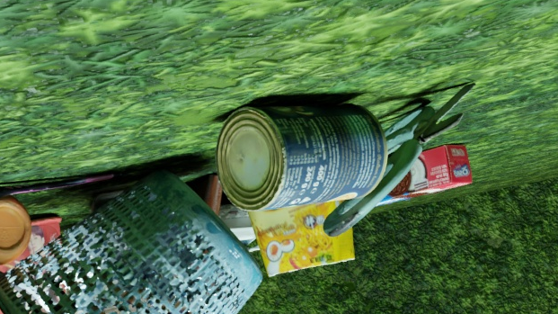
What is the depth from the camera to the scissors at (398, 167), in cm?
70.5
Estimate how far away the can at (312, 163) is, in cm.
61.2
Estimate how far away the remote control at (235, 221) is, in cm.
102.5
